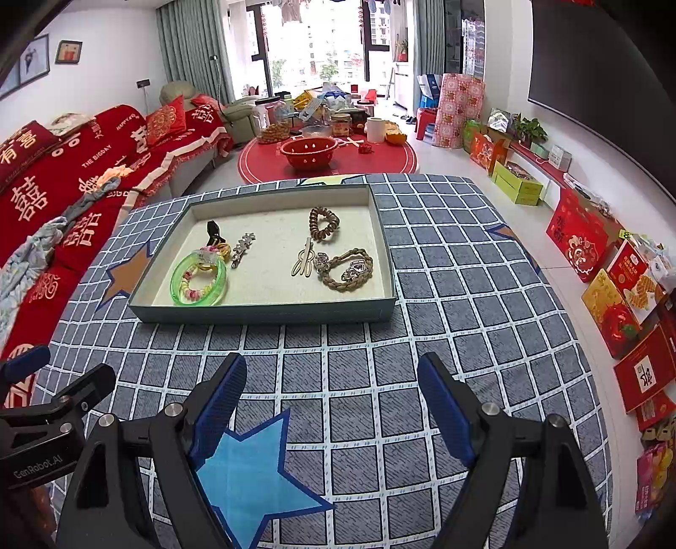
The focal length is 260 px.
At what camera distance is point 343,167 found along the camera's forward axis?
73.9 centimetres

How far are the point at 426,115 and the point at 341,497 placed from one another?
2.79 meters

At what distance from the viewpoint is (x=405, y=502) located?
13.3 cm

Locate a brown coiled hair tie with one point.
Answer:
(323, 224)

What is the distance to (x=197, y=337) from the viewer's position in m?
0.24

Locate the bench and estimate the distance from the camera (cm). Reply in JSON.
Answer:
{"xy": [444, 295], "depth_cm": 25.3}

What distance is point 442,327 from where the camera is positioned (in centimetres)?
22.8

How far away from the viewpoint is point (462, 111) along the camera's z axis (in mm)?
1731

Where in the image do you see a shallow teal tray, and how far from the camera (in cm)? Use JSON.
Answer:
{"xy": [261, 314], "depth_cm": 22.5}

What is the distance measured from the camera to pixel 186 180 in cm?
143.7

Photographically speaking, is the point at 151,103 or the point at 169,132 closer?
the point at 169,132

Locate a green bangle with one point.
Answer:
(198, 278)

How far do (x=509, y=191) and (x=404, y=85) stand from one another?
2734mm

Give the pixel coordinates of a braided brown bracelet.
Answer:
(349, 269)

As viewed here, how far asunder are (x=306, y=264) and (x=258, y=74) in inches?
182.73

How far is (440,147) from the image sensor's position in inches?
80.09

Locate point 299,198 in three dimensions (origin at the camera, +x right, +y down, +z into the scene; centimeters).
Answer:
(-4.6, -13.1, 36.1)

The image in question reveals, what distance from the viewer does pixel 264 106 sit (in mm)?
897

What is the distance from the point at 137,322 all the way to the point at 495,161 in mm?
2267

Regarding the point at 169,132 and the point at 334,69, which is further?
the point at 334,69

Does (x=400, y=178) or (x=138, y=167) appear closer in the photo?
(x=400, y=178)

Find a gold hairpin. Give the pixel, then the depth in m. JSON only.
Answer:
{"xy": [304, 262], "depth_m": 0.288}

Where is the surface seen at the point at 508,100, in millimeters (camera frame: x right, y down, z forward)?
(1676, -1781, 1521)
